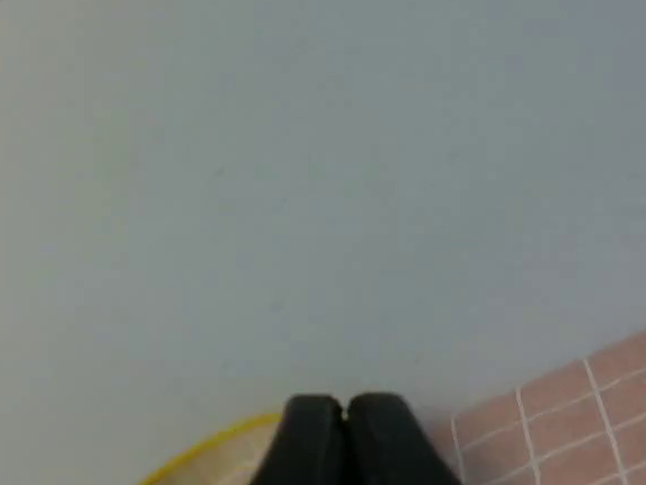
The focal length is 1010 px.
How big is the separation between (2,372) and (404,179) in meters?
0.33

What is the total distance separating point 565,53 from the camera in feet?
1.94

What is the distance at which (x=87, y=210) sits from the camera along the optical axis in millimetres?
671

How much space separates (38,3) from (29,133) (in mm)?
86

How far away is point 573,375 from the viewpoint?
0.66 m

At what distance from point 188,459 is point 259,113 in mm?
254

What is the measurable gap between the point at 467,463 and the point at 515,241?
0.468 ft

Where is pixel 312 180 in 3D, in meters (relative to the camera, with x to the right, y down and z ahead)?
(-0.006, -0.039, 0.643)

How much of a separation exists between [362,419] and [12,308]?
64.3 centimetres

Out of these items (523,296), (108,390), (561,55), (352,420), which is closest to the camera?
(352,420)

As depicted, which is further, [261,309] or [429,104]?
[261,309]

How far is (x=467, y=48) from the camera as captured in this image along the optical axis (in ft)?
1.96

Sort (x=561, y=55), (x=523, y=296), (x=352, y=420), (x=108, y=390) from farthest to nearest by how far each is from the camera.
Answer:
1. (x=108, y=390)
2. (x=523, y=296)
3. (x=561, y=55)
4. (x=352, y=420)

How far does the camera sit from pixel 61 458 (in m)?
0.77

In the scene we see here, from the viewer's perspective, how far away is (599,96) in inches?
23.63

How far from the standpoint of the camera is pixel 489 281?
66.0 cm

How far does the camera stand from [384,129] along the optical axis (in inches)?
24.55

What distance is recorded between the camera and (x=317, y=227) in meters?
0.66

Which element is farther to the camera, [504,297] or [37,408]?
[37,408]

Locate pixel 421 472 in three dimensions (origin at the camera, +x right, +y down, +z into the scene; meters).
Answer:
(0.009, 0.021, 0.096)

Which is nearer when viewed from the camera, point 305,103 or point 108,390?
point 305,103

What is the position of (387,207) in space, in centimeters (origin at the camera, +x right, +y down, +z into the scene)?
(4.1, -2.2, 64.6)

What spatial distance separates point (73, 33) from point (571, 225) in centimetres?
33.1
